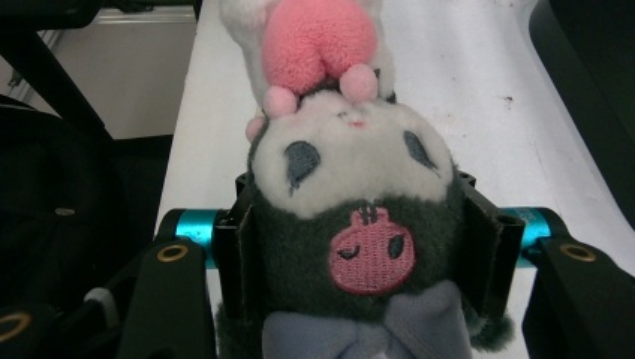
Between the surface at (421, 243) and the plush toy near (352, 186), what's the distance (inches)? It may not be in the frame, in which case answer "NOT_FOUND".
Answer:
roughly 0.8 inches
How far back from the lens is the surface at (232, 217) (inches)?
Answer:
roughly 3.0 inches
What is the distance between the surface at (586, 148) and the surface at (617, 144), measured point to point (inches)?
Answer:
roughly 1.0 inches
